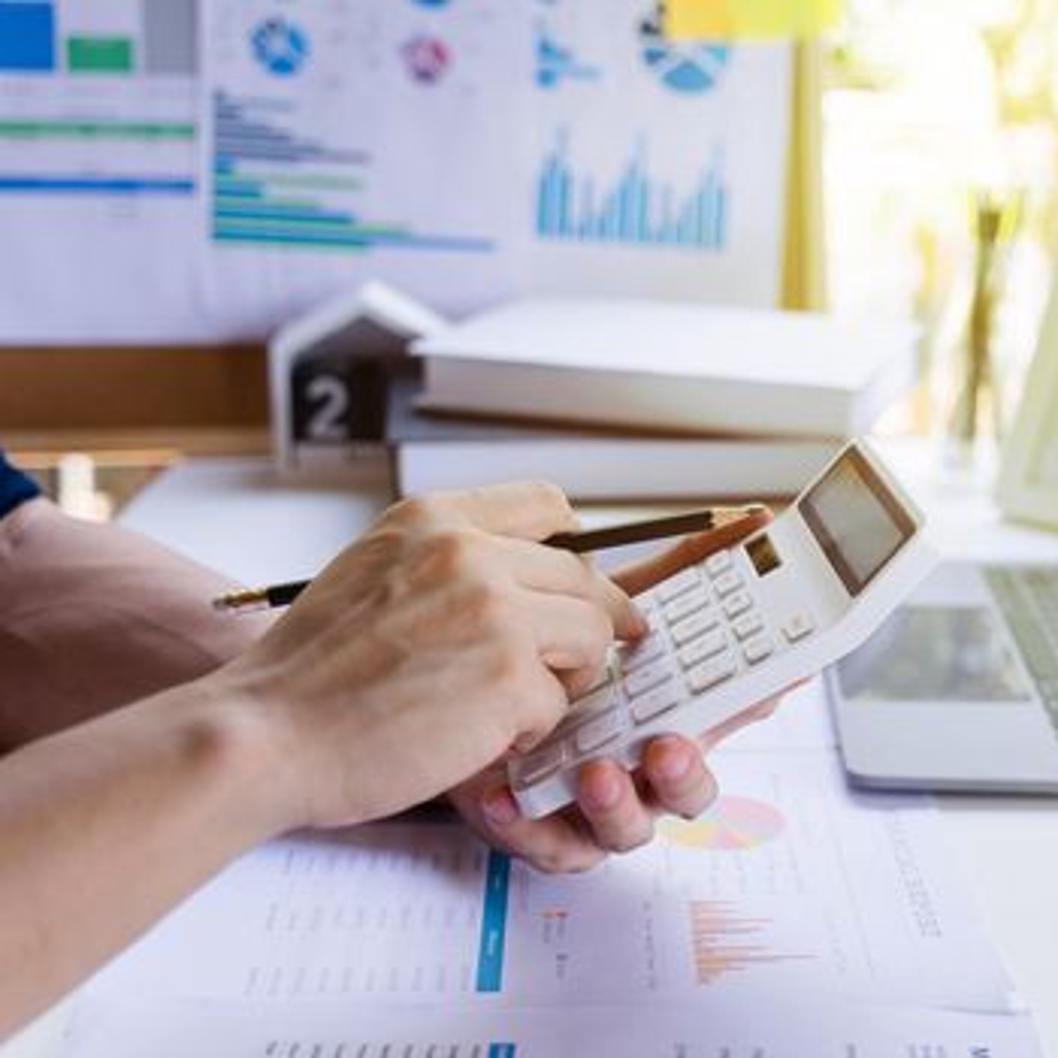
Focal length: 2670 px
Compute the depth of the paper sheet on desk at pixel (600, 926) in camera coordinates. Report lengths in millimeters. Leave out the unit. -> 838
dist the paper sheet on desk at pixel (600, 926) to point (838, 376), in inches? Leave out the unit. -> 17.0
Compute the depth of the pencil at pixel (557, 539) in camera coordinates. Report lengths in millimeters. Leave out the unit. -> 886
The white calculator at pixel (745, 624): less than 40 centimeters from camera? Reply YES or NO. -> NO
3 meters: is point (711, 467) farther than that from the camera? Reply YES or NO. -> NO
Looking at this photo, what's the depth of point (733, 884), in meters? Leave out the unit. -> 0.867
